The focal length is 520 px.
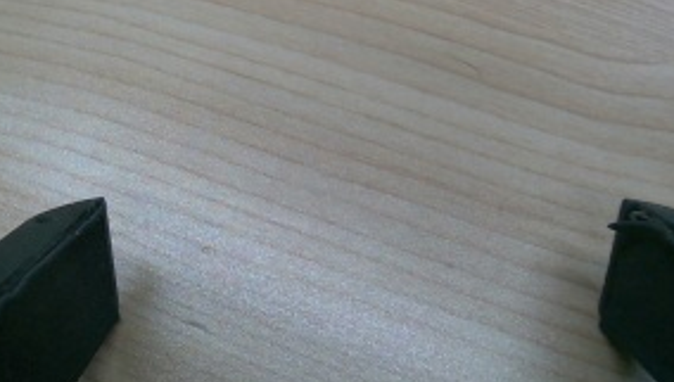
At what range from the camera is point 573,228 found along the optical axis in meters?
0.107

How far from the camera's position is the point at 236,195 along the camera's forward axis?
0.350ft

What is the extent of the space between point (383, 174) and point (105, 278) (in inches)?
2.29

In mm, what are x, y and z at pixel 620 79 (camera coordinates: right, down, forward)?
(67, -26, 124)

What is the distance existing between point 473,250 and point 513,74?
46 mm

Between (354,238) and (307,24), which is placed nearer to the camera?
(354,238)

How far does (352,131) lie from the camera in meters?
0.115

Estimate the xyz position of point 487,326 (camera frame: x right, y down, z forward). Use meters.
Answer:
(0.028, 0.025, 0.097)

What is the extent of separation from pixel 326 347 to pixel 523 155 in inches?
2.32

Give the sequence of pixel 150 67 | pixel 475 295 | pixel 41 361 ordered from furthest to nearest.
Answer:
pixel 150 67, pixel 475 295, pixel 41 361

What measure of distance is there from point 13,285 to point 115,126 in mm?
60

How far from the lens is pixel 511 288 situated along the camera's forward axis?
0.101 meters

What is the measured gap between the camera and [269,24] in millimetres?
128

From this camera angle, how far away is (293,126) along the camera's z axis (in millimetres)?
115

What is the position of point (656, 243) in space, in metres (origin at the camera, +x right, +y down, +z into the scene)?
(0.044, 0.007, 0.073)

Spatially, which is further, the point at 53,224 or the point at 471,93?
the point at 471,93

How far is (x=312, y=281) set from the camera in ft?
0.326

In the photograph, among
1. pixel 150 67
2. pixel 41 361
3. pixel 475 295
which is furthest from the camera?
pixel 150 67

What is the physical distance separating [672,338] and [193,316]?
76 mm

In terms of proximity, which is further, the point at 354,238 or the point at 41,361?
the point at 354,238

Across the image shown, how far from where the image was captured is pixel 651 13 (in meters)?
0.134

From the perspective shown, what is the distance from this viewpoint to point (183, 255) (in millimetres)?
101

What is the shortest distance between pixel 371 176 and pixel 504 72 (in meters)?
0.043
